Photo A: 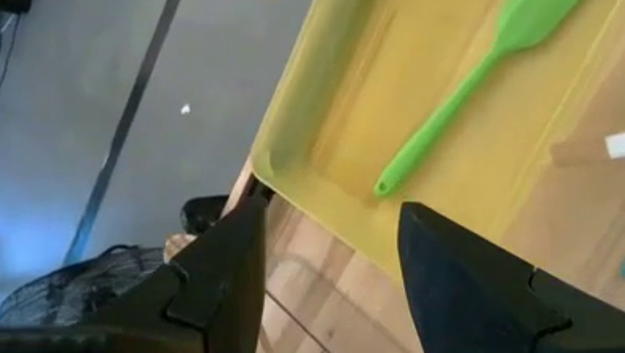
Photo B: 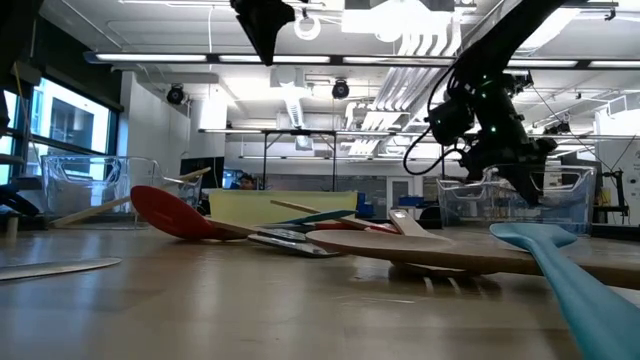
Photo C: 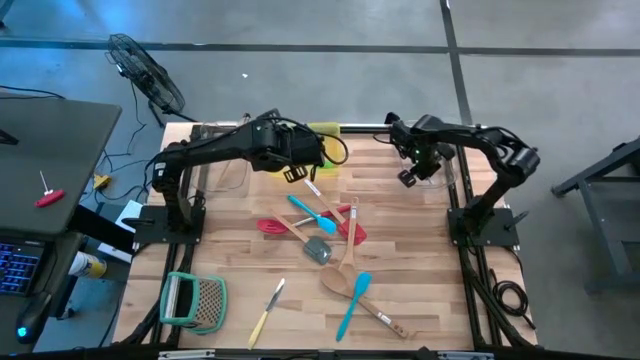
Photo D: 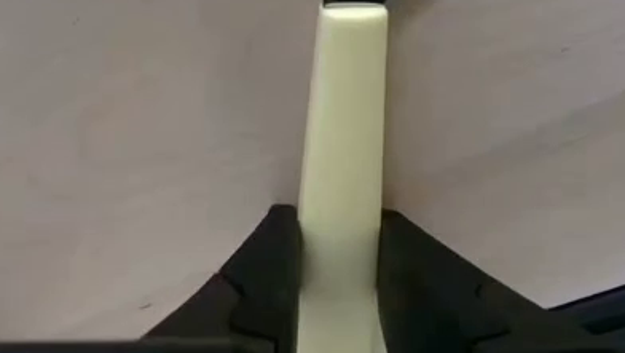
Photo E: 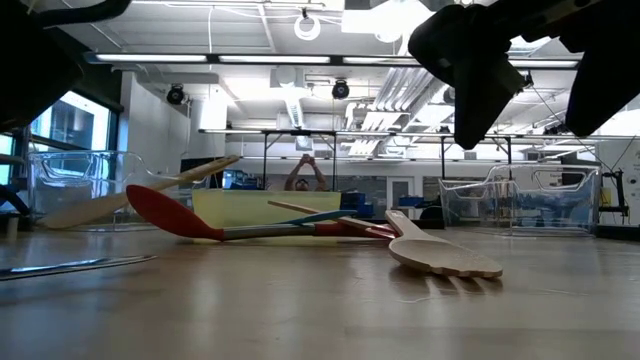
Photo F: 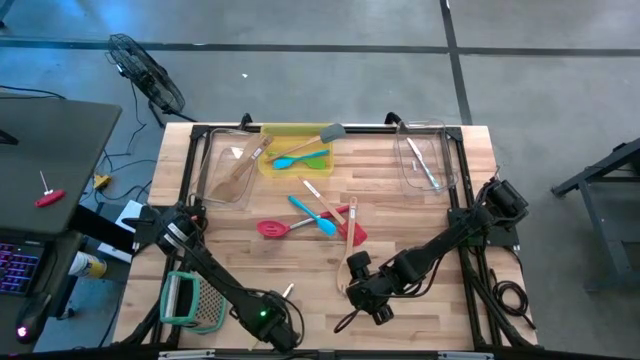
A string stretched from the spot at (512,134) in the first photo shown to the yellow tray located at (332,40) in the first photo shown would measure 153 mm.
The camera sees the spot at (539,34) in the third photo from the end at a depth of 83 mm.
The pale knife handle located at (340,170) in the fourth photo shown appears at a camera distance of 88 mm.
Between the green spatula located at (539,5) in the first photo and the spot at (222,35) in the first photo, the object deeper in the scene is the spot at (222,35) in the first photo.
